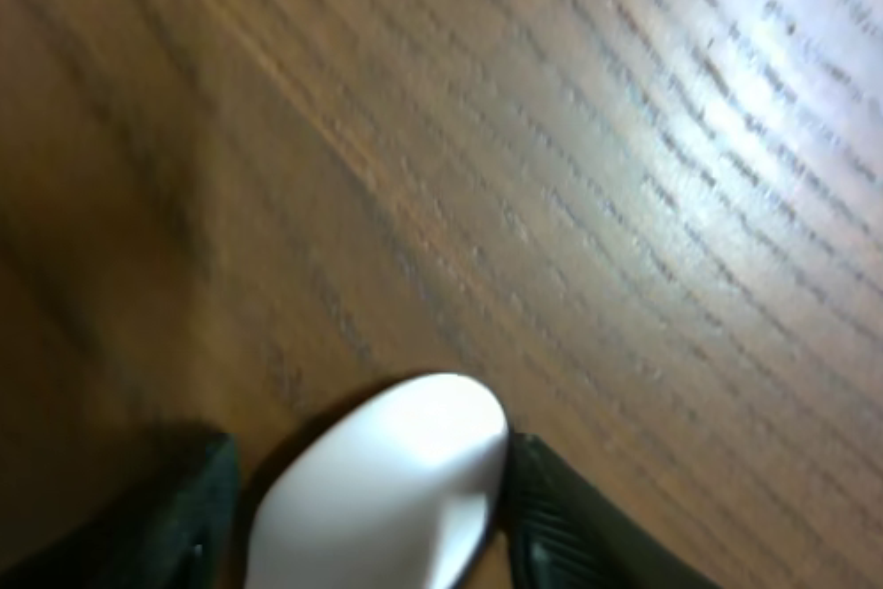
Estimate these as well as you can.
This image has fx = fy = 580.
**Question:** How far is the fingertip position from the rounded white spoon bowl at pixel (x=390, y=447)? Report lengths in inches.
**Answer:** around 0.3 inches

